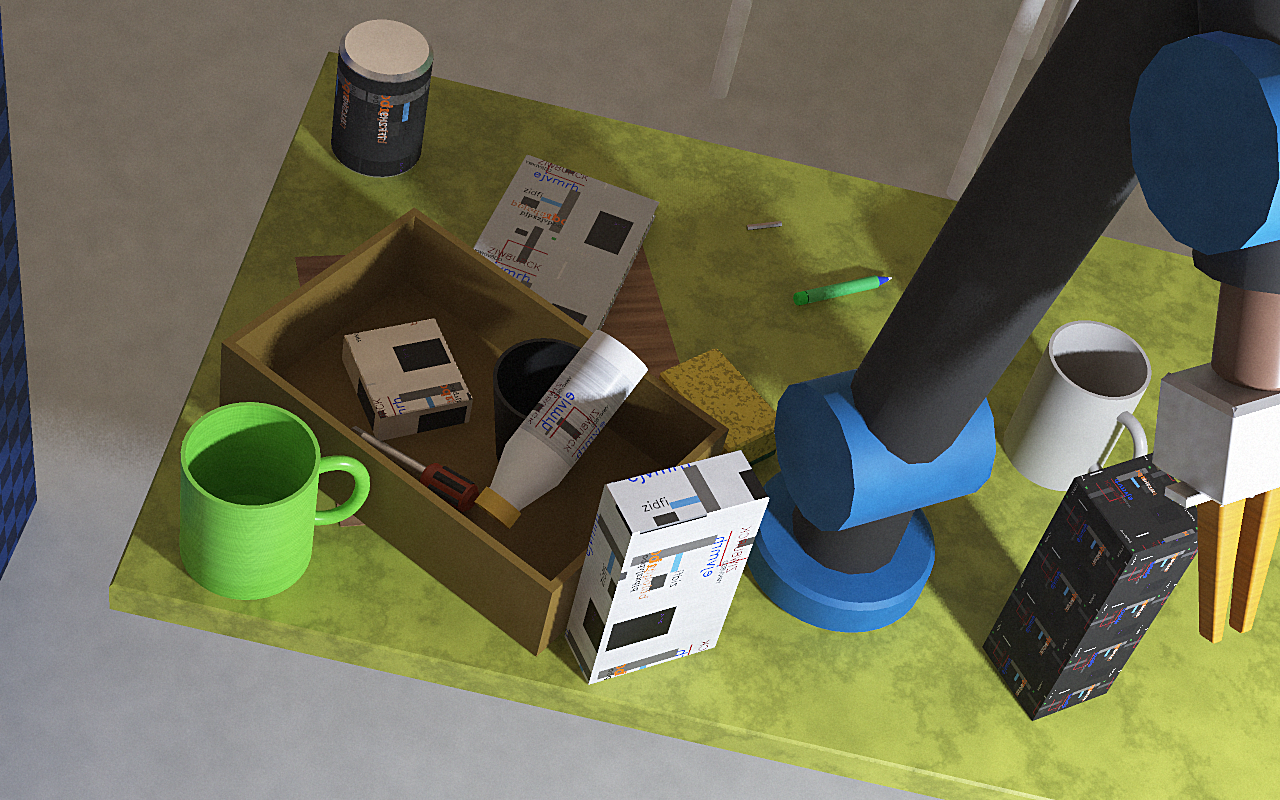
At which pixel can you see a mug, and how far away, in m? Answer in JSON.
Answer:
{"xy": [250, 474], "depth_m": 1.393}

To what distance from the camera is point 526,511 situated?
1444mm

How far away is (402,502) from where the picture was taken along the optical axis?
4.487 ft

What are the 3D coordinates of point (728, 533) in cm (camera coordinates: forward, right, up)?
(128.6, 5.6, -8.5)

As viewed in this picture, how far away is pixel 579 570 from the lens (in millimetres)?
1333

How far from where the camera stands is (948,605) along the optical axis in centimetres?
146.1

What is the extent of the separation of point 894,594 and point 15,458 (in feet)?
3.719

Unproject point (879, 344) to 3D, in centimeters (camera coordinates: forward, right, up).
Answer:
(127.9, 15.2, 3.5)

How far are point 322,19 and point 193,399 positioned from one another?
1575 millimetres

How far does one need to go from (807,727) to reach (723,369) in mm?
292

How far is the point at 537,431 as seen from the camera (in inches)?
53.12

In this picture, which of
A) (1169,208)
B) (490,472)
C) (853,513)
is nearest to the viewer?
(1169,208)

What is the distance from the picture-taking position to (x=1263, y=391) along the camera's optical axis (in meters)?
1.000

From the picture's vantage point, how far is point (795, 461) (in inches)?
53.97

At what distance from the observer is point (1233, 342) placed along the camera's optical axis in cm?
99.7

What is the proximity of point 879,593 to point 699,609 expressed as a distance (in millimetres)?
144

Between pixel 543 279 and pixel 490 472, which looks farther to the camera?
pixel 543 279

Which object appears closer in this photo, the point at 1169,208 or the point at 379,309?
the point at 1169,208
